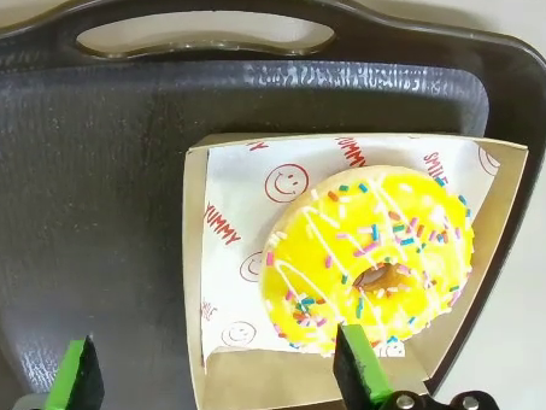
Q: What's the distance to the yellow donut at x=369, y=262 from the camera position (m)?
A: 0.169 meters
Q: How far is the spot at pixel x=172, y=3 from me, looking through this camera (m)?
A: 0.112 meters
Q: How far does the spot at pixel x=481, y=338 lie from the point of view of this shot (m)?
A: 0.291 meters
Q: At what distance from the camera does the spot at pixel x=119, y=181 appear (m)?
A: 0.169 meters
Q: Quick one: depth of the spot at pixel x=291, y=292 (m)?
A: 0.171 meters
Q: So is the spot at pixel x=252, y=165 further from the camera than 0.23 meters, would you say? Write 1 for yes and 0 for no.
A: 0
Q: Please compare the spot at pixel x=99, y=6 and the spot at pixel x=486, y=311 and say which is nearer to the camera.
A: The spot at pixel x=99, y=6
